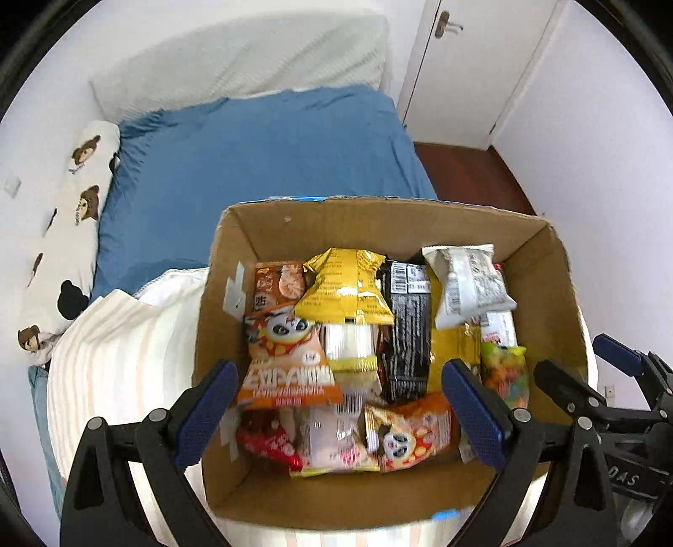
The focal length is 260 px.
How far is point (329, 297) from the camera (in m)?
0.211
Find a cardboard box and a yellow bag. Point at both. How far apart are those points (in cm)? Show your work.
Cardboard box: pixel (543, 269), depth ≈ 21.9 cm
Yellow bag: pixel (345, 286), depth ≈ 21.2 cm
Offset in the image plane ≈ 22.4 cm
Depth offset = 21.9 - 21.2 = 0.7 cm
Distance = √(offset in the image plane² + depth offset²) = √(22.4² + 0.7²) = 22.4 cm
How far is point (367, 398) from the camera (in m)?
0.210
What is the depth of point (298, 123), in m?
0.854
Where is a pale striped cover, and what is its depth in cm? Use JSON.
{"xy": [122, 337], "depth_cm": 23.3}
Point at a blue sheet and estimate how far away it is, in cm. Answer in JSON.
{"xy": [261, 152], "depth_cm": 79.5}
